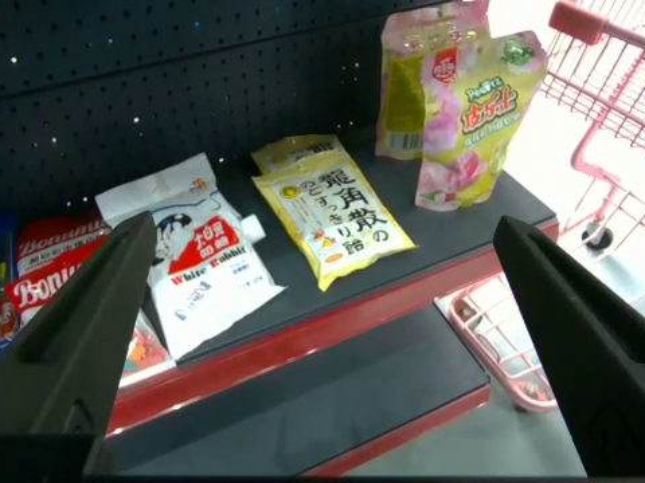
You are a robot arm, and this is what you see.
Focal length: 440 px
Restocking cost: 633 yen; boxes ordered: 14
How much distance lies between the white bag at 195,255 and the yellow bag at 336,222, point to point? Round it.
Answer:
17 cm
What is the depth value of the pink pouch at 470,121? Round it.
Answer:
52 cm
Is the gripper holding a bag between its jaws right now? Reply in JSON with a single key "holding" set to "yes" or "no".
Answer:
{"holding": "no"}
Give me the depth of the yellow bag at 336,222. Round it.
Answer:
54 cm
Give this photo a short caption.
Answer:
Bags of sweets on a store shelf
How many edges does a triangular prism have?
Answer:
Nine edges
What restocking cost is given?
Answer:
The restocking cost is 633 yen.
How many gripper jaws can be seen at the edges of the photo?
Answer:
Two jaws
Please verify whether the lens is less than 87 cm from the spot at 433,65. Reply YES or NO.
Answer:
YES
